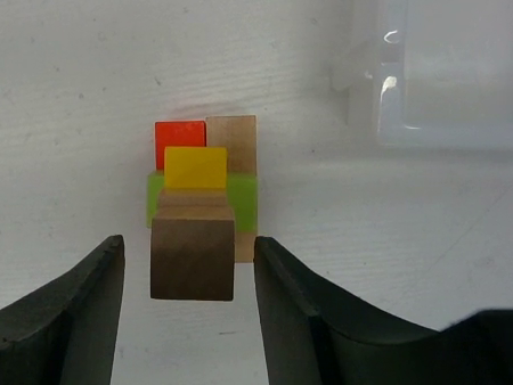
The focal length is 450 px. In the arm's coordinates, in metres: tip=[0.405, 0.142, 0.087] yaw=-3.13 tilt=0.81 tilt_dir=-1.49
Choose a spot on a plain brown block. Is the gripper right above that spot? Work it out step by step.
Plain brown block: pixel (193, 237)
Spot straight below the gripper: (191, 238)
Gap right in the image ≈ 0.002 m
Gap up in the image ≈ 0.004 m
Image right, in the arm's axes = (cos(yaw), sin(yaw)) = (cos(-3.13), sin(-3.13)) = (-1.000, -0.012)
Image up, in the arm's axes = (-sin(yaw), cos(yaw)) = (0.012, -1.000)
Move = gap right × image right + gap up × image up = 0.002 × (-1.000, -0.012) + 0.004 × (0.012, -1.000) = (-0.002, -0.004) m
Goal = tip + move = (0.405, 0.142) + (-0.002, -0.004) = (0.403, 0.138) m
Distance to move = √((-0.002)² + (-0.004)²) = 0.004 m
Lined up (within 0.02 m)? 0.004 < 0.02, so yes
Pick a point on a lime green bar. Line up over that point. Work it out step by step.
Lime green bar: pixel (241, 183)
Spot straight below the gripper: (191, 238)
Gap right in the image ≈ 0.018 m
Gap up in the image ≈ 0.015 m
Image right, in the arm's axes = (cos(yaw), sin(yaw)) = (cos(-3.13), sin(-3.13)) = (-1.000, -0.012)
Image up, in the arm's axes = (-sin(yaw), cos(yaw)) = (0.012, -1.000)
Move = gap right × image right + gap up × image up = 0.018 × (-1.000, -0.012) + 0.015 × (0.012, -1.000) = (-0.018, -0.015) m
Goal = tip + move = (0.405, 0.142) + (-0.018, -0.015) = (0.387, 0.127) m
Distance to move = √((-0.018)² + (-0.015)²) = 0.023 m
Lined up before the move (within 0.02 m)? 0.023 ≥ 0.02, so no
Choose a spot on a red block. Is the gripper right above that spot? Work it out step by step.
Red block: pixel (170, 132)
Spot straight below the gripper: (191, 238)
Gap right in the image ≈ -0.017 m
Gap up in the image ≈ 0.038 m
Image right, in the arm's axes = (cos(yaw), sin(yaw)) = (cos(-3.13), sin(-3.13)) = (-1.000, -0.012)
Image up, in the arm's axes = (-sin(yaw), cos(yaw)) = (0.012, -1.000)
Move = gap right × image right + gap up × image up = -0.017 × (-1.000, -0.012) + 0.038 × (0.012, -1.000) = (0.017, -0.038) m
Goal = tip + move = (0.405, 0.142) + (0.017, -0.038) = (0.422, 0.104) m
Distance to move = √(0.017² + (-0.038)²) = 0.042 m
Lined up (within 0.02 m)? 0.042 ≥ 0.02, so no
